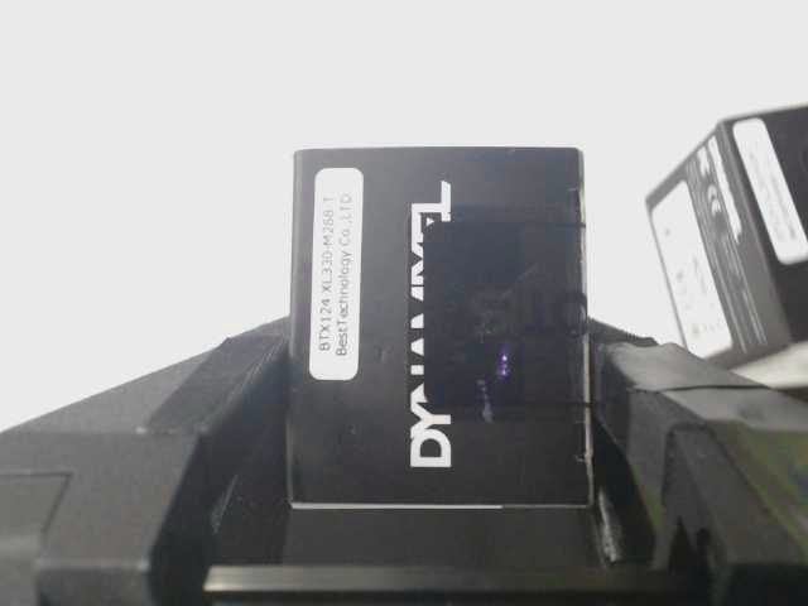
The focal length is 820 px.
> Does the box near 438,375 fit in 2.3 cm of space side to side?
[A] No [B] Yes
A
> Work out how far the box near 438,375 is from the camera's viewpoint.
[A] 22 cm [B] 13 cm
B
